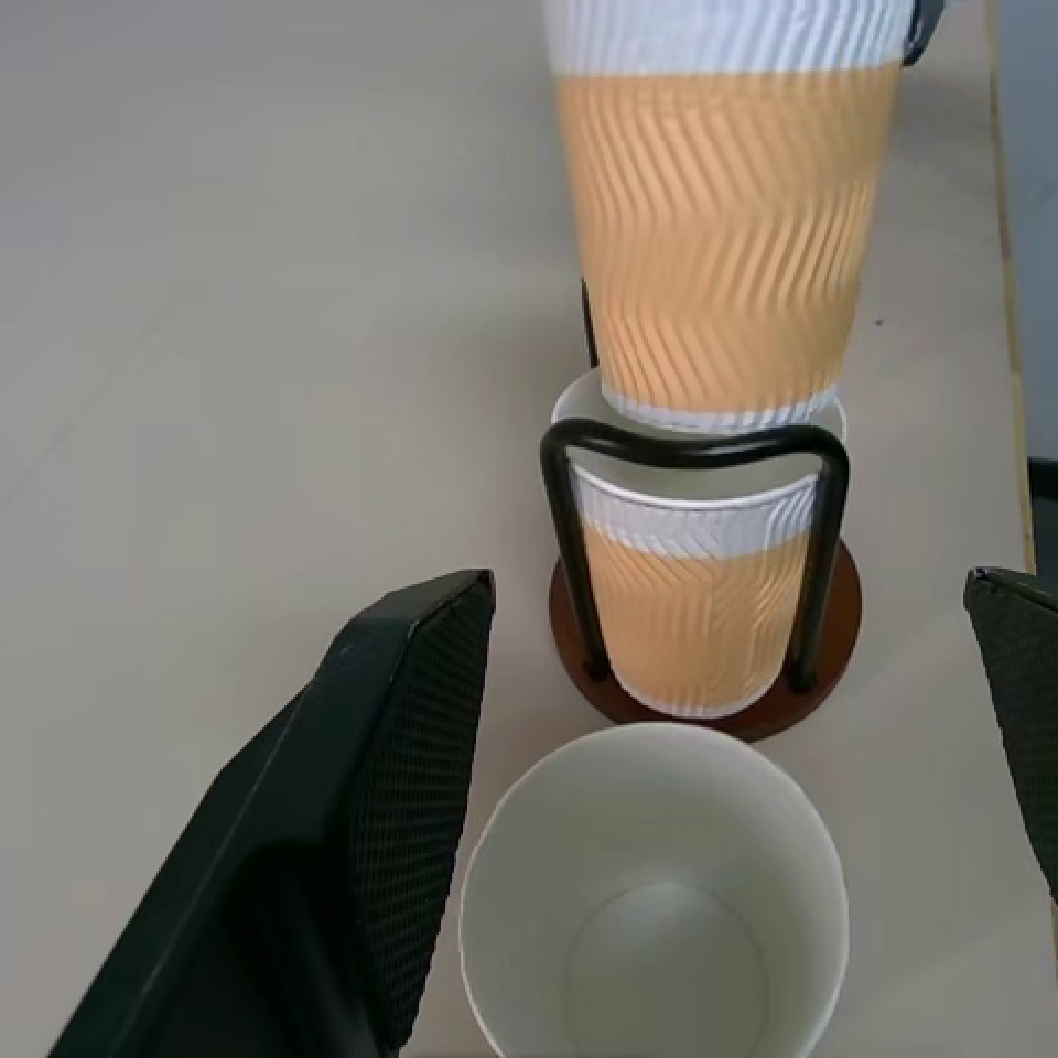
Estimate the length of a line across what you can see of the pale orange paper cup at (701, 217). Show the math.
Physical span ≈ 5.5 cm
Edge pixels: (576, 217), (871, 217)
Apparent span = 871 - 576 = 295 px
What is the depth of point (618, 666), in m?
0.251
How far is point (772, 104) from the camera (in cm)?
13.5
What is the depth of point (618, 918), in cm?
23.8
